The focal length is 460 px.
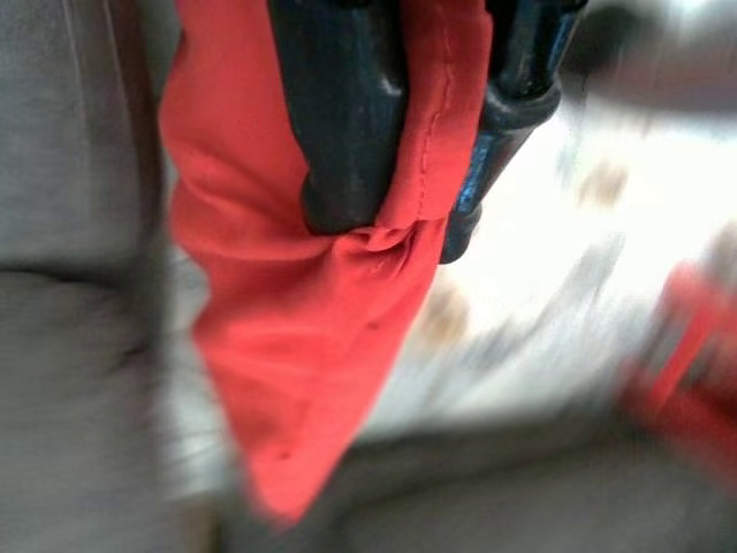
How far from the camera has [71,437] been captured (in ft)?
0.74

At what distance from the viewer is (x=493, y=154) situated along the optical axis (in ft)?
0.21

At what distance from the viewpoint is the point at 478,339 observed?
1021 mm

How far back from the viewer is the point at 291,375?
12.5 cm

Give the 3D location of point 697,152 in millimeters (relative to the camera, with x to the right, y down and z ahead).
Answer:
(652, -249, 908)

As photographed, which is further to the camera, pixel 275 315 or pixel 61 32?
pixel 61 32

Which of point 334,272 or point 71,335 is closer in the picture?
point 334,272

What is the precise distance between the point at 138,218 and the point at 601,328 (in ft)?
3.59

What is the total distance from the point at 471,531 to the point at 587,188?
697 millimetres

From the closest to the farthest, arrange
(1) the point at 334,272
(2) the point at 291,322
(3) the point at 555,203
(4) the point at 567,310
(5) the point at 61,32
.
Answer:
(1) the point at 334,272 → (2) the point at 291,322 → (5) the point at 61,32 → (3) the point at 555,203 → (4) the point at 567,310

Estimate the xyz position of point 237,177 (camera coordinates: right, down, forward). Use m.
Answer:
(-0.034, -0.025, 0.115)

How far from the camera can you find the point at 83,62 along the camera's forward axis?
25.2 cm

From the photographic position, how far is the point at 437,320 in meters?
0.96

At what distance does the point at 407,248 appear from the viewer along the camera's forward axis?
72 millimetres

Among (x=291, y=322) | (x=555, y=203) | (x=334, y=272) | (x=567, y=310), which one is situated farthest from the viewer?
(x=567, y=310)

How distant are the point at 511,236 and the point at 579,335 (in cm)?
38.8

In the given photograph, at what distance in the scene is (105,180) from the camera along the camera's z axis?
0.29 metres

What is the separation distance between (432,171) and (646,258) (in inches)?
45.24

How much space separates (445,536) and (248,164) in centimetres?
92.8

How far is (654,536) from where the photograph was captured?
2.966 feet

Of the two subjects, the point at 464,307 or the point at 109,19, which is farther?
the point at 464,307

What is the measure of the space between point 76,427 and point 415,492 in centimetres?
85.4

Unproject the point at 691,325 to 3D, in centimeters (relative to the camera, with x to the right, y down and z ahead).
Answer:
(72.6, 11.2, 103.3)
